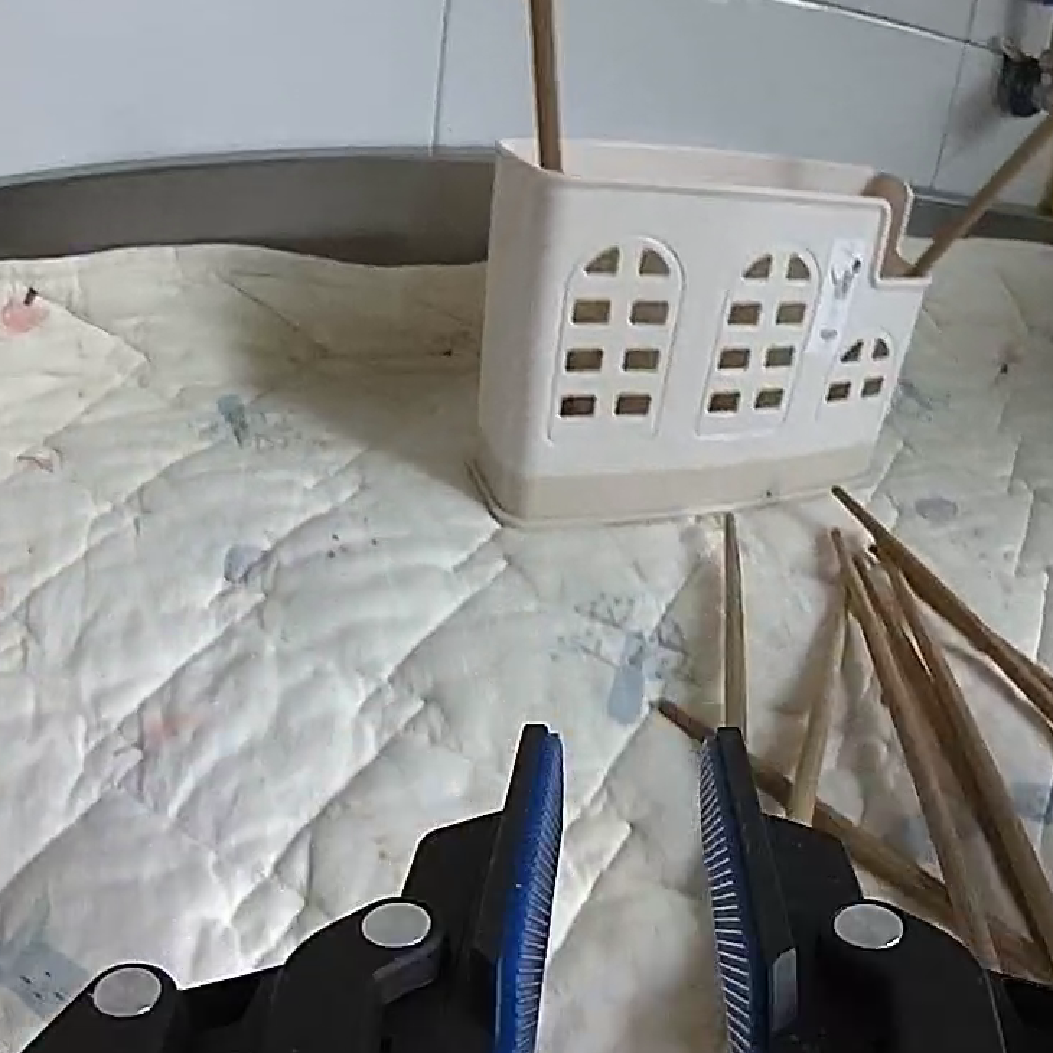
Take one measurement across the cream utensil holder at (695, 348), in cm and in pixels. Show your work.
Real span ~ 15.6 cm
Edge pixels: (690, 510), (716, 151)
Span in the image = sqrt((716 - 690)**2 + (510 - 151)**2) = 360 px
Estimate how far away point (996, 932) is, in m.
0.219
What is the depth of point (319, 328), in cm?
42.5
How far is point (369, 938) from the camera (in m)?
0.069
